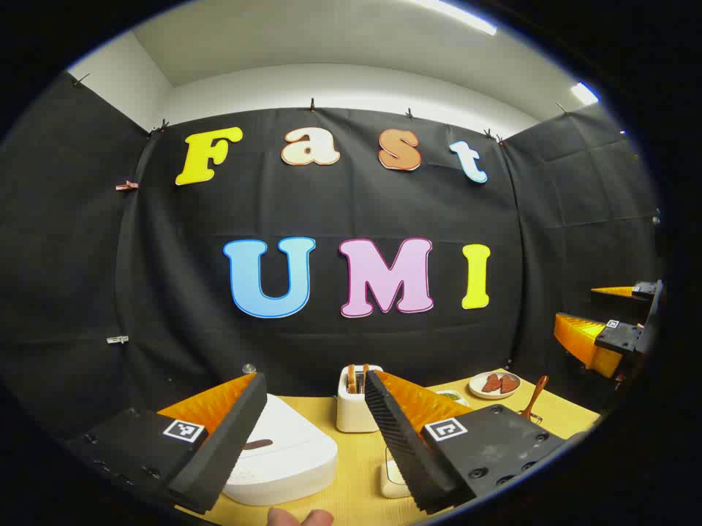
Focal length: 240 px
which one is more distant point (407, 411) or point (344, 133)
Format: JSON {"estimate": "point (344, 133)"}
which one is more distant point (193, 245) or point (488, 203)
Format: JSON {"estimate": "point (488, 203)"}
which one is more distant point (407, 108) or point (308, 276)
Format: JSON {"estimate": "point (407, 108)"}
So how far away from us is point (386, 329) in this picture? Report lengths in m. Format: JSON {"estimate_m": 0.824}
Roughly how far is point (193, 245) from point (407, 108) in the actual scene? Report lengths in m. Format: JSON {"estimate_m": 1.251}
